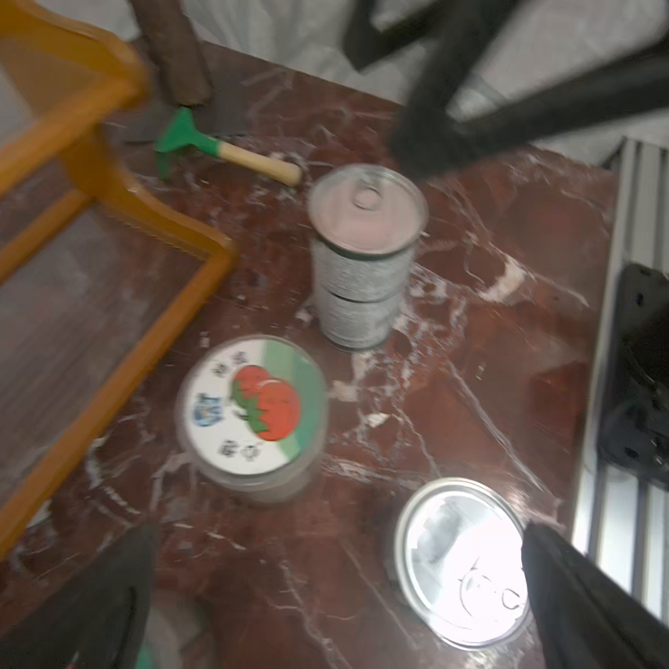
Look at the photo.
Before I do anything, I need to know how wide the tall tin located at (364, 205) is. A rough figure will do. Tell me briefly. Answer: Probably around 7 cm.
Determine the length of the tall tin located at (364, 205). A rough figure will do. Tell me briefly. Answer: About 13 cm.
Depth to the tall tin located at (364, 205), please. A rough figure will do. Tell me briefly. Answer: Maybe 25 cm.
